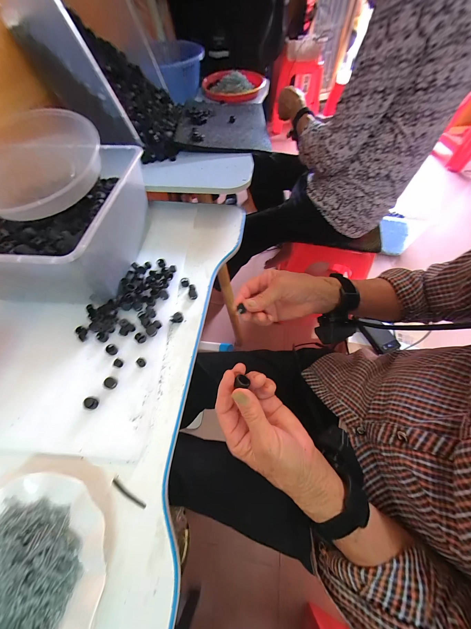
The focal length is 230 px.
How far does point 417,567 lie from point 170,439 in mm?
294

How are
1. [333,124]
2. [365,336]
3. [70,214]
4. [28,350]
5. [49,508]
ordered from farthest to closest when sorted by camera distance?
[365,336] → [333,124] → [70,214] → [28,350] → [49,508]

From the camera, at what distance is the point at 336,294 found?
33.2 centimetres

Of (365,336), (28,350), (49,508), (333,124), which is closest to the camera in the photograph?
(49,508)

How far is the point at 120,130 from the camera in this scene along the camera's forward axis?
55.4cm

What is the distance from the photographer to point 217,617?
679 mm

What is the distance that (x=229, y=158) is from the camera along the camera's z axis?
1.859ft

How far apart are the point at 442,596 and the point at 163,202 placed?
0.761m

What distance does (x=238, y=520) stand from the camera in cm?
37.5

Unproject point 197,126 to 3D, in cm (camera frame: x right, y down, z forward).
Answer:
(-10.6, -52.4, 62.9)

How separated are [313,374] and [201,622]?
0.874m

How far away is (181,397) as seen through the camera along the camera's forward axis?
339 millimetres

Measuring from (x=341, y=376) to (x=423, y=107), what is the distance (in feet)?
1.840

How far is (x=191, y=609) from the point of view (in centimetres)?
59.8

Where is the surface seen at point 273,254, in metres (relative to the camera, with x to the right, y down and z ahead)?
(0.185, -0.290, 1.093)

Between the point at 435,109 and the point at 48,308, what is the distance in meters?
0.839

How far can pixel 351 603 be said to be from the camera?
23.0 centimetres

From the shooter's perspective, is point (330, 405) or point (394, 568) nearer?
point (394, 568)

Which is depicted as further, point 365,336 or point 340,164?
point 365,336

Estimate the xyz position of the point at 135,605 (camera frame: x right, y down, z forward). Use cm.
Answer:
(-10.3, 29.7, 23.1)

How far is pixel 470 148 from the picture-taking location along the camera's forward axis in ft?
5.283

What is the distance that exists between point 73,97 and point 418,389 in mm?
879

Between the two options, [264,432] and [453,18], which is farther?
[453,18]
